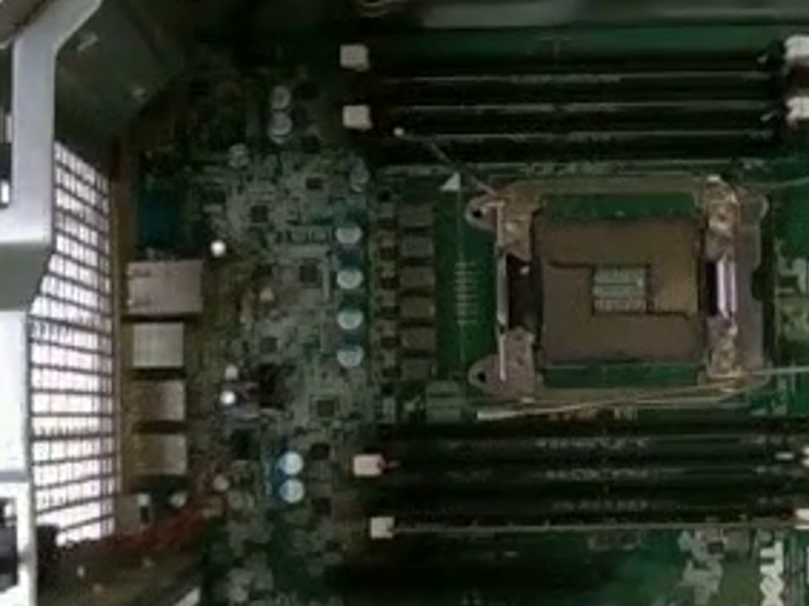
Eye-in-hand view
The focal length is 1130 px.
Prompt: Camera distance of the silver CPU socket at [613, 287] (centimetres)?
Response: 38.3 cm

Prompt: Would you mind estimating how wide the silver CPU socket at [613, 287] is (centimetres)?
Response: 8.6 cm

